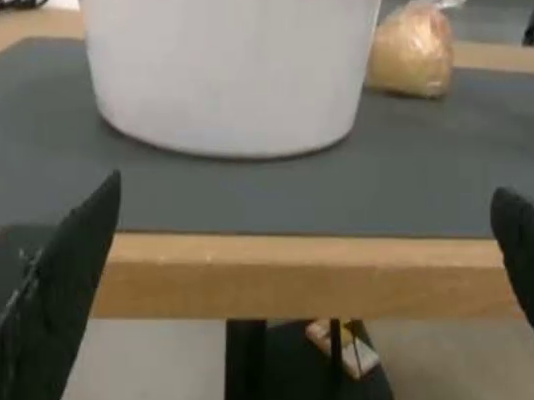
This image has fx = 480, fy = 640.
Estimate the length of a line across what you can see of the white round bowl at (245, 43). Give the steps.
Real size ≈ 18.4 cm
Opposite edges: (85, 42), (371, 44)
Size in the image = sqrt((371 - 85)^2 + (44 - 42)^2) = 286 px
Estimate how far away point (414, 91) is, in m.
0.46
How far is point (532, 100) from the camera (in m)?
0.52
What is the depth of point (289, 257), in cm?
22.7
